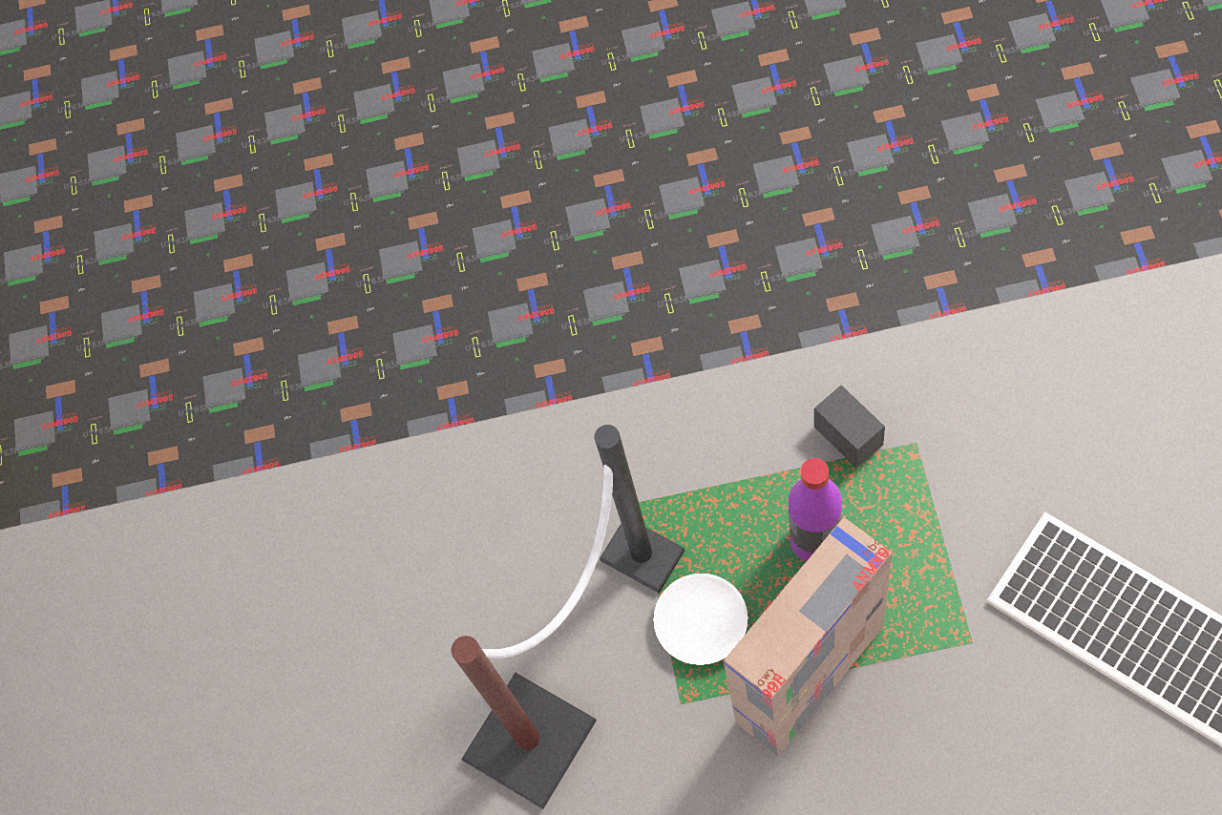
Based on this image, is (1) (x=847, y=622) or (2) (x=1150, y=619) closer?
(1) (x=847, y=622)

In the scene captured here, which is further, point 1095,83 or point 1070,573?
point 1095,83

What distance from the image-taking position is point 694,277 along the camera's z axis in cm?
317.3

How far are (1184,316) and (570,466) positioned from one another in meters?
0.779

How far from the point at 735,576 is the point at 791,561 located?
0.228 feet

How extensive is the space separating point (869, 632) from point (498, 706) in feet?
1.457

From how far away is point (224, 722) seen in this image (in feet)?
6.849

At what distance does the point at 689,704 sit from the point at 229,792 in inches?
21.66

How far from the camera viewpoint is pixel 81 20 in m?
3.553

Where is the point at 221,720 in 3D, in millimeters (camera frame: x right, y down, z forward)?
(-466, 375, 2089)

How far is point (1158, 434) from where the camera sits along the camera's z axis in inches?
82.68

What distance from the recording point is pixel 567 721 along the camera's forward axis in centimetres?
202.6

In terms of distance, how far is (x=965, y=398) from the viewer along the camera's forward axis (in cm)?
214.5

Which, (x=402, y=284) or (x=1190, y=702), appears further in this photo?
(x=402, y=284)

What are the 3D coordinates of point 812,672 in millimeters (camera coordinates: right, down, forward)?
(213, 279, 1844)

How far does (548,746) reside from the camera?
201.8 centimetres

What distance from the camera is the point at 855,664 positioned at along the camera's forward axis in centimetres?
203.1
